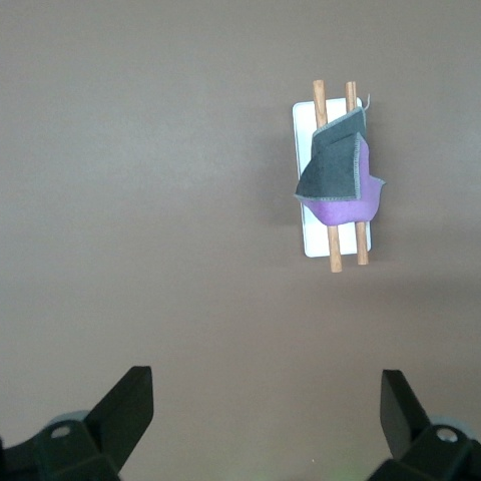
(1) What two moves in the plane normal to the approach direction would put the TCP in line with the towel at (338, 169)?
A) 6.5 cm right, then 12.6 cm down
B) 6.5 cm right, then 12.6 cm up
C) 6.5 cm left, then 12.6 cm up
D) 6.5 cm left, then 12.6 cm down
Solution: B) 6.5 cm right, then 12.6 cm up
(2) What two moves in the plane normal to the approach direction would put the TCP in line with the rack at (334, 246)?
A) 6.3 cm left, then 3.1 cm up
B) 6.3 cm right, then 3.1 cm up
C) 6.3 cm left, then 3.1 cm down
D) 6.3 cm right, then 3.1 cm down
Solution: B) 6.3 cm right, then 3.1 cm up
(3) Teleop check — nudging the hand 20 cm forward, would it still be short of the towel at (338, 169)?
A) Yes
B) No
Solution: A) Yes
